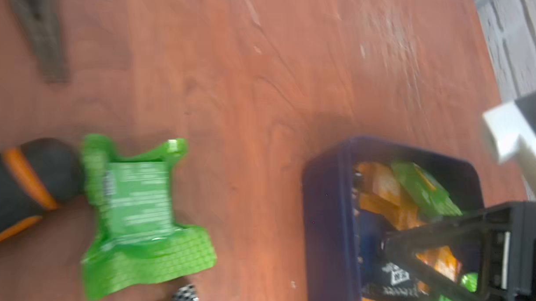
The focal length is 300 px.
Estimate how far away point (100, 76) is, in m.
0.208
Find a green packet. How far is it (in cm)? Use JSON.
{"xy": [144, 249], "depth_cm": 18.5}
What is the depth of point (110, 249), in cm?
17.7
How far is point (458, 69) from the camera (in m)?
0.517
